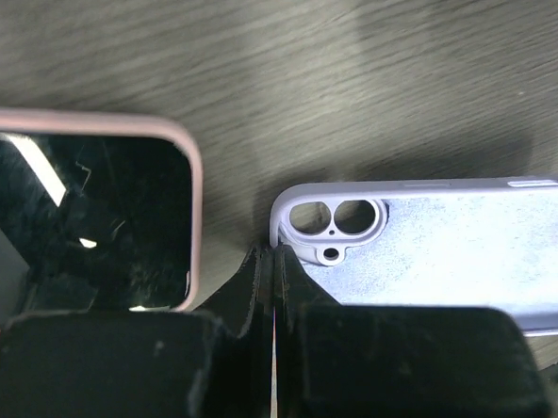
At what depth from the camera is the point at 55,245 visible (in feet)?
0.380

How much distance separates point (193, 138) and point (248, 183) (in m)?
0.026

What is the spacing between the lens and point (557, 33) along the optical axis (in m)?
0.145

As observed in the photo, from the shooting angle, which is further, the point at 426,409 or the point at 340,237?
the point at 340,237

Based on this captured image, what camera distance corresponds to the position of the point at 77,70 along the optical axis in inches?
4.14

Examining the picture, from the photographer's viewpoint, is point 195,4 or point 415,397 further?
point 195,4

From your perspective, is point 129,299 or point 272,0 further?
point 129,299

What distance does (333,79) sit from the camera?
0.128 metres

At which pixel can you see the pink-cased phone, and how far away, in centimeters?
(82, 224), 11.5 centimeters

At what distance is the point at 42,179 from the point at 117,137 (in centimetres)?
2.5

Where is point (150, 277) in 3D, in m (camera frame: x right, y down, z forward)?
(-0.045, 0.024, 0.131)

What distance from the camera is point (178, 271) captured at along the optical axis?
133 millimetres

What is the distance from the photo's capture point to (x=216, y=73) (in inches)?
4.59

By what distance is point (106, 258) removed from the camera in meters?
0.123

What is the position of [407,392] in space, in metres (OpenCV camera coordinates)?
(0.010, 0.015, 0.030)

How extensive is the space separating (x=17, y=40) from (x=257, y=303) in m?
0.094

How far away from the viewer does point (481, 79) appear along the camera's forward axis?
5.70 inches

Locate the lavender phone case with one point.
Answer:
(450, 252)

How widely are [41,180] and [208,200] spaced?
2.07 inches
